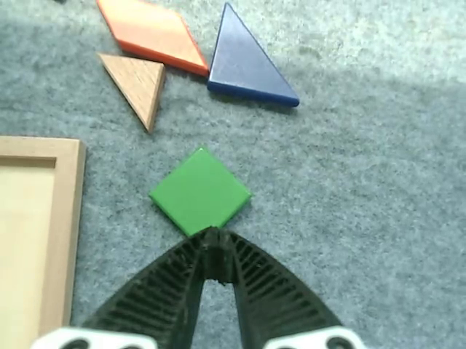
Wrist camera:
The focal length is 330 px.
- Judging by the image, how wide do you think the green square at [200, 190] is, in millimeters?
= 35
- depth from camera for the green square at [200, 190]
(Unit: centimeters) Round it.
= 16
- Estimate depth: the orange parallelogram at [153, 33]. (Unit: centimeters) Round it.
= 17
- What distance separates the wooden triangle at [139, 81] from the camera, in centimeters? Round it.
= 16
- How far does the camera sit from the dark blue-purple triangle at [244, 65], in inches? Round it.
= 7
